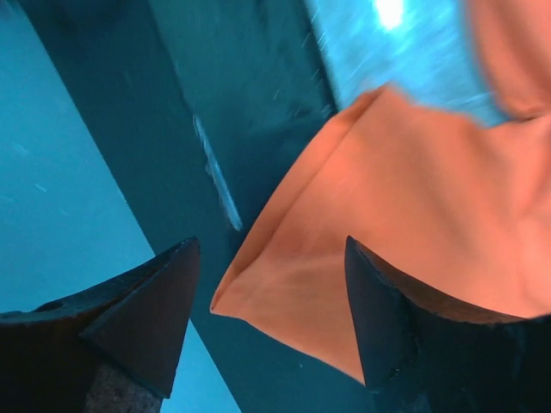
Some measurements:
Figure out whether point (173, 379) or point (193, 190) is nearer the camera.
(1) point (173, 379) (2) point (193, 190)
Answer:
1
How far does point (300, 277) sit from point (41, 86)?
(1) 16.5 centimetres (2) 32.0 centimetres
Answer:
1
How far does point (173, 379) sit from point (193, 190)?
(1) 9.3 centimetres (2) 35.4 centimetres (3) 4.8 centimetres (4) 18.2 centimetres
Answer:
1
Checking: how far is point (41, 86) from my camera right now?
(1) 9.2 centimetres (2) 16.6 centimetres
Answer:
2
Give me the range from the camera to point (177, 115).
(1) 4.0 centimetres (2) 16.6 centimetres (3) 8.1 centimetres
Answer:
2
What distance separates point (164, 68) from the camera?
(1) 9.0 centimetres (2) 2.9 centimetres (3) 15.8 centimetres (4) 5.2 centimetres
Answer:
3
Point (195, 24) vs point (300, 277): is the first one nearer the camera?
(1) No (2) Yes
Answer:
2
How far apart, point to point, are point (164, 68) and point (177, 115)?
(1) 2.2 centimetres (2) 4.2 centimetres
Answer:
1
